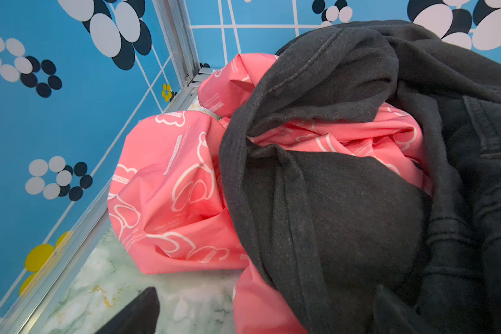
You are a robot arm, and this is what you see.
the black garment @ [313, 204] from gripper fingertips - 6.4 cm
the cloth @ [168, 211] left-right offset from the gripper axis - Left by 6.7 cm
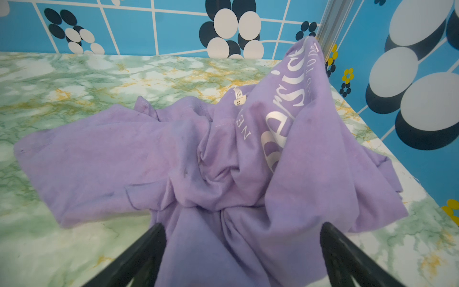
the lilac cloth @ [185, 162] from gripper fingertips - 7.1 cm
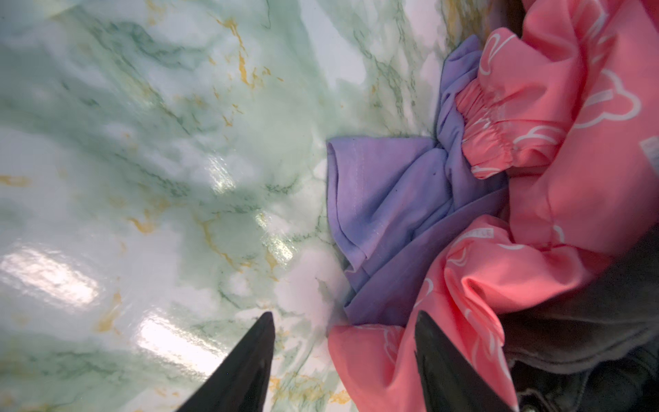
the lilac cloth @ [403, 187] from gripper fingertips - 10.7 cm
